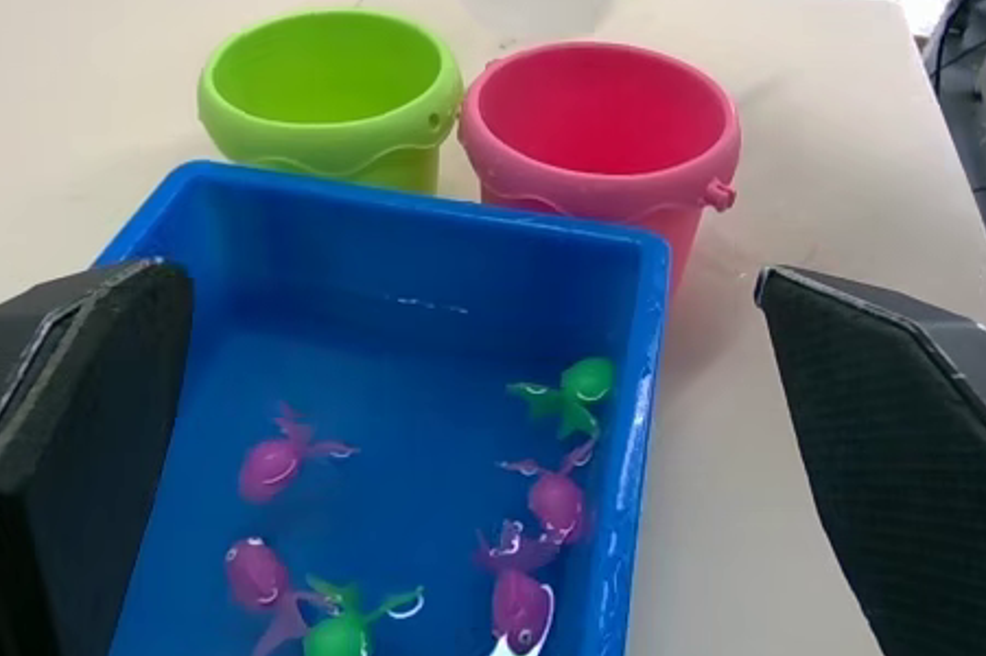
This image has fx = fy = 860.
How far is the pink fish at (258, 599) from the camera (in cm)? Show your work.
Real size ≈ 3.2 cm
Edge pixels: (225, 563), (295, 639)
Size in the image = √((295 - 225)² + (639 - 563)²) = 103 px
Distance from the camera = focal length · real size / size in the image = 860 · 3.2 / 103 = 26.7 cm
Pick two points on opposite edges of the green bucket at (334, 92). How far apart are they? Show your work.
Real size ≈ 11.8 cm
Edge pixels: (206, 71), (456, 113)
Size in the image = √((456 - 206)² + (113 - 71)²) = 254 px
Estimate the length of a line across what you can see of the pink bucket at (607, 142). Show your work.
Real size ≈ 12.4 cm
Edge pixels: (475, 83), (734, 200)
Size in the image = √((734 - 475)² + (200 - 83)²) = 284 px
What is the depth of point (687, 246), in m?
0.364
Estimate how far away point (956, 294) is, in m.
0.415
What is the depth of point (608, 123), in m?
0.420
